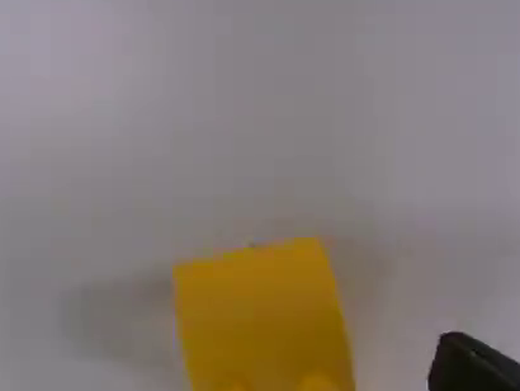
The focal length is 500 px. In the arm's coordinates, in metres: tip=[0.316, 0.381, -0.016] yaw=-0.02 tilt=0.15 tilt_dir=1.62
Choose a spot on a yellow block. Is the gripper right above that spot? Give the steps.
Yellow block: at (259, 315)
Where the gripper would land: (197, 364)
Offset right in the picture ~ 0.012 m
Offset up in the picture ~ 0.012 m
Picture right, in the arm's axes = (cos(yaw), sin(yaw)) = (cos(-0.02), sin(-0.02)) = (1.000, -0.020)
Picture up, in the arm's axes = (-sin(yaw), cos(yaw)) = (0.020, 1.000)
Move = offset right * picture right + offset up * picture up = 0.012 * (1.000, -0.020) + 0.012 * (0.020, 1.000) = (0.012, 0.012) m
New position = tip + move = (0.316, 0.381) + (0.012, 0.012) = (0.328, 0.393) m
Length of the move = sqrt(0.012**2 + 0.012**2) = 0.017 m
Lined up (within 0.02 m)? 0.017 < 0.02, so yes
